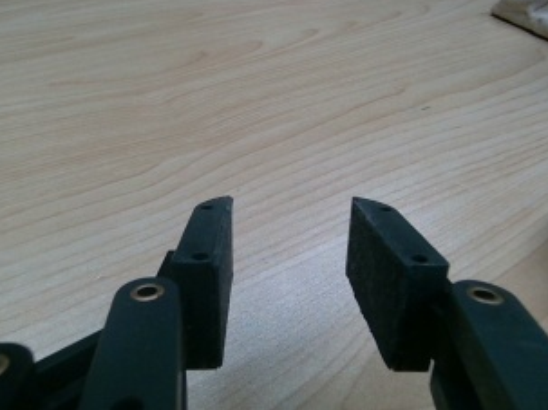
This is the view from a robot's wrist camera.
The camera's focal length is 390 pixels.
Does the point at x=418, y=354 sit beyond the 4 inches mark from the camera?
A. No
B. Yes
A
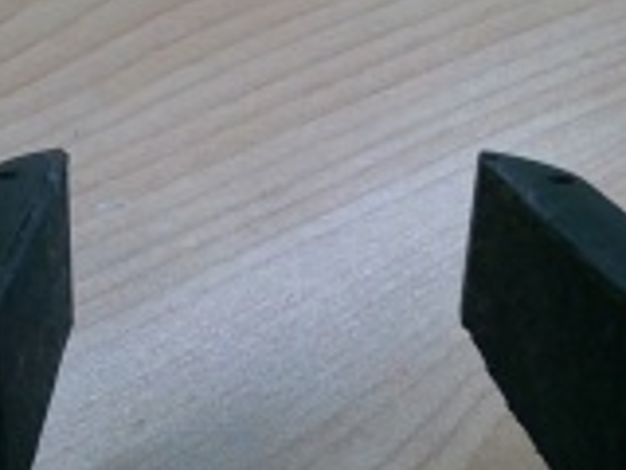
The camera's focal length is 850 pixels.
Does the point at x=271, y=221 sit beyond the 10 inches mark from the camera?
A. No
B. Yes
A
